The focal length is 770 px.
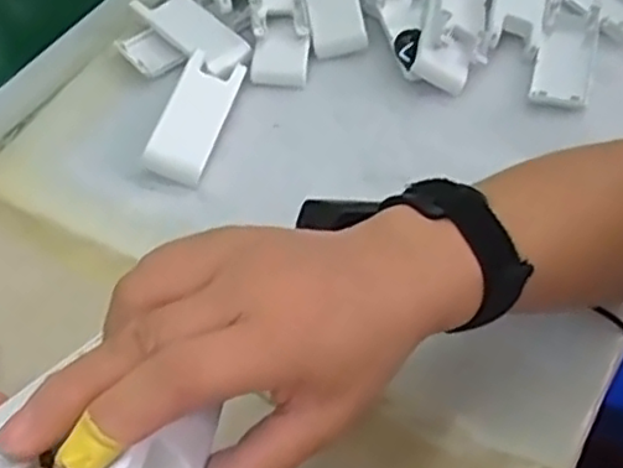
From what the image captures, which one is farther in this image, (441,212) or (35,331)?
(35,331)

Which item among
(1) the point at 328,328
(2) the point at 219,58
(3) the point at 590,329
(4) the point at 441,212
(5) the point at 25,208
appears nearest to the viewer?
(1) the point at 328,328

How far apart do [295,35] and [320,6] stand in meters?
0.03

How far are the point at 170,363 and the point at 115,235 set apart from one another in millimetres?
254

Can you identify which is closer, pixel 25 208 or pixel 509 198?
pixel 509 198

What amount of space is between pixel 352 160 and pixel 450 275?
224 mm

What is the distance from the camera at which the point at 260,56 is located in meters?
0.54

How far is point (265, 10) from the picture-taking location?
543 millimetres

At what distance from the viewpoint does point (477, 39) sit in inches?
20.94

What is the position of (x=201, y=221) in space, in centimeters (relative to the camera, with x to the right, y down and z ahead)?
(-6.9, -0.8, 48.6)

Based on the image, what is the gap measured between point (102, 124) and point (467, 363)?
0.931 ft

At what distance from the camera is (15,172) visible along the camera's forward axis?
0.50 meters

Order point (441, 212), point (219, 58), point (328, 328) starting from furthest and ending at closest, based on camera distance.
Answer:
point (219, 58) → point (441, 212) → point (328, 328)

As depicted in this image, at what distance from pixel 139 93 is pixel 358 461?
28.9cm

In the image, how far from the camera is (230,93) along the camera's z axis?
1.717ft

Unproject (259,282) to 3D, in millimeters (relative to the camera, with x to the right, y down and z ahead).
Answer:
(-17, 16, 256)

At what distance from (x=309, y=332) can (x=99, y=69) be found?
13.98 inches

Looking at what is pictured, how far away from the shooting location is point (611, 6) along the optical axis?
558 mm

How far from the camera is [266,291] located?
25.5 centimetres

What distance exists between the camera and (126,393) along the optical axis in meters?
0.23

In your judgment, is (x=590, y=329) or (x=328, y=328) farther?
(x=590, y=329)

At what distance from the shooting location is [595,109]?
1.798 feet

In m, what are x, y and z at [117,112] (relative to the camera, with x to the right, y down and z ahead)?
(-0.131, -0.082, 0.524)
